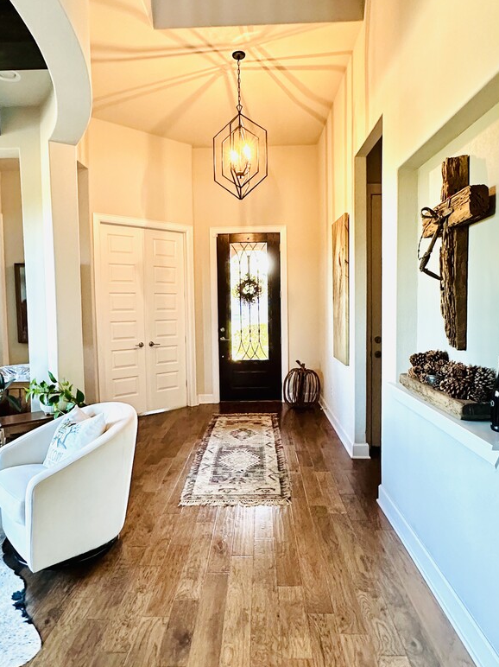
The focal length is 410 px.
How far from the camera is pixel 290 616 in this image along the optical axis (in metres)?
1.80

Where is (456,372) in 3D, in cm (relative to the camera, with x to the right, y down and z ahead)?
(94, 18, 184)

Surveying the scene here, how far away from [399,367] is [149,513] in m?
1.86

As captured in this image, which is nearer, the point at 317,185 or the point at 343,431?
the point at 343,431

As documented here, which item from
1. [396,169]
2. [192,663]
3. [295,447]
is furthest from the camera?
[295,447]

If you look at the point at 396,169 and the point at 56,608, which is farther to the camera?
the point at 396,169

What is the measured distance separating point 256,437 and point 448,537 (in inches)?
95.0

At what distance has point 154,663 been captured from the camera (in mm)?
1596

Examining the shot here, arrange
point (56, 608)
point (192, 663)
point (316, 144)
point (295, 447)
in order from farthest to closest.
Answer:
point (316, 144) → point (295, 447) → point (56, 608) → point (192, 663)

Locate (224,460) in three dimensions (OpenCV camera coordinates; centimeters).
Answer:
(-22, 109, 354)

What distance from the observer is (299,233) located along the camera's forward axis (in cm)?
538

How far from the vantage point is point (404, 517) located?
2349 mm

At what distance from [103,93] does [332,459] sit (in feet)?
13.1

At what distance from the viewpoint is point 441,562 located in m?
1.89

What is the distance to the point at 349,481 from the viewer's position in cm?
310

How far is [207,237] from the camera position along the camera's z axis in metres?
5.40

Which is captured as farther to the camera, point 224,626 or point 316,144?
point 316,144

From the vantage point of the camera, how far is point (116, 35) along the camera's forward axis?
2.97m

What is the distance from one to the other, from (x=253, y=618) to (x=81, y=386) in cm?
237

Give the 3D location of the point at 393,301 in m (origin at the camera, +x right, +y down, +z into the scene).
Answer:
(0.88, -0.20, 2.49)

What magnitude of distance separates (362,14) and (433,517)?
3298 millimetres

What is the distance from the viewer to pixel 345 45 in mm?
3177

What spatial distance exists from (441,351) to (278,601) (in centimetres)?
146
